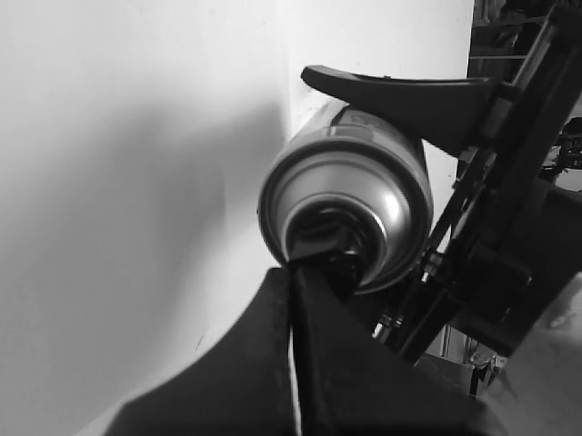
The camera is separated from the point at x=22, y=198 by 14.4 cm.
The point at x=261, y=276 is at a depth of 27.1 cm.
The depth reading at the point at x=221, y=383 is 6.3 cm.
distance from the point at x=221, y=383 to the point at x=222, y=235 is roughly 17.1 cm
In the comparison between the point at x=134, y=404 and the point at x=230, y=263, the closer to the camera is the point at x=134, y=404.
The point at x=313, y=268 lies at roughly 11.5 cm from the camera.
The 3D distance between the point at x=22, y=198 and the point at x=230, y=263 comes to 11.8 cm.
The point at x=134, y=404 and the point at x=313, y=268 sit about 6.5 cm from each other.
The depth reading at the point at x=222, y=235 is 23.3 cm.
